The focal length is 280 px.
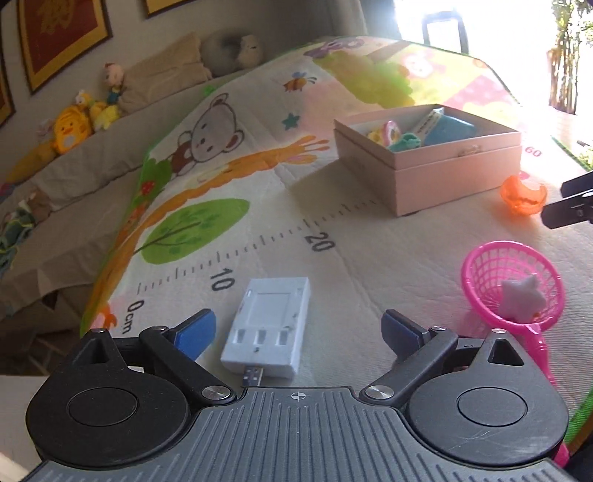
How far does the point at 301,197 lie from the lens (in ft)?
1.161

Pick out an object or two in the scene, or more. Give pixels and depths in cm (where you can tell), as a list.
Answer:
- pink mesh basket [513,286]
- pink box [437,174]: 25.0 cm
- white USB charger [271,326]: 17.7 cm

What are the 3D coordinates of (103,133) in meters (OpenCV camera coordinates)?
(-0.964, -0.555, 1.057)

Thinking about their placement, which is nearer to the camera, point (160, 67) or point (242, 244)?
point (242, 244)

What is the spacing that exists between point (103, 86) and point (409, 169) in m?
1.658

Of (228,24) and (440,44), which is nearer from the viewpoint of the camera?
(228,24)

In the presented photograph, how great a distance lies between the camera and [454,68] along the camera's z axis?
48.4 cm

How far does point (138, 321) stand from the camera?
229 millimetres

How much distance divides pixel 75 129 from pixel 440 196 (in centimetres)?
171.3

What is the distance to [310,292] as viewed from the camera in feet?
0.719

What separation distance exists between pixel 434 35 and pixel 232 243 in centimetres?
356.9

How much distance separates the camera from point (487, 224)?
0.230 metres

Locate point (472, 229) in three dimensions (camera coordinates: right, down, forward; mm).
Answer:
(170, -15, 230)

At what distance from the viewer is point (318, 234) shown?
0.281 metres

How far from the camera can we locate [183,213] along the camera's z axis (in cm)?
40.3

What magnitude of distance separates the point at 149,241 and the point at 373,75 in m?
0.586

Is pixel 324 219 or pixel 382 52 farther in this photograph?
pixel 382 52

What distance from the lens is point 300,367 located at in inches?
6.61
